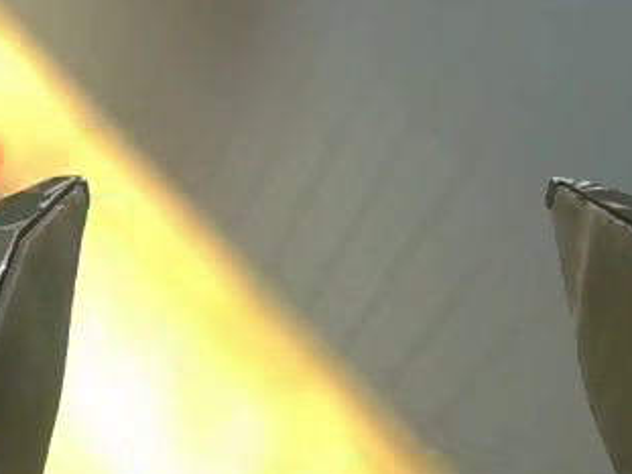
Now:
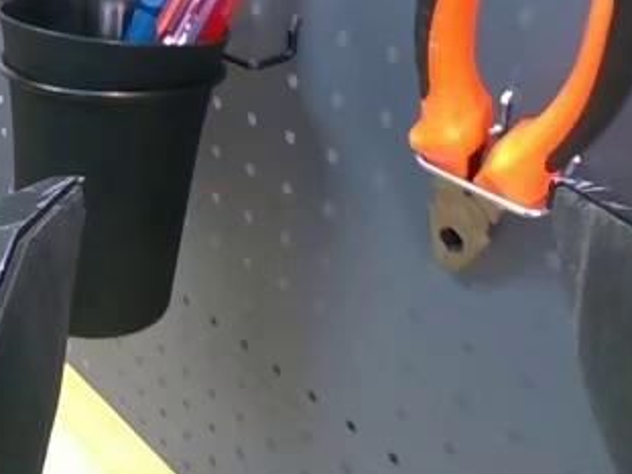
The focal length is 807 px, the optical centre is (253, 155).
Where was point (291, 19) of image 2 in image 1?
out of view
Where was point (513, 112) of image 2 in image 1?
out of view
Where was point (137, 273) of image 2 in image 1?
out of view
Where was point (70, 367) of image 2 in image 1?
out of view
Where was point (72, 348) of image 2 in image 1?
out of view
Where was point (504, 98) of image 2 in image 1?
out of view
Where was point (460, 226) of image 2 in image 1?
out of view
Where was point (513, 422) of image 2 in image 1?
[555, 23]
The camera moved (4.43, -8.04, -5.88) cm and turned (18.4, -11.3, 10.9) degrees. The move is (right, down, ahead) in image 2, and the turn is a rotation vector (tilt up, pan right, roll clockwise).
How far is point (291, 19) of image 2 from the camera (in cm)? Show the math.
Match in image 1: out of view, so can't triangulate
Depth by eye ~ 32.0 cm
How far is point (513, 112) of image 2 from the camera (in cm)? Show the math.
Match in image 1: out of view, so can't triangulate
Depth by eye ~ 25.5 cm
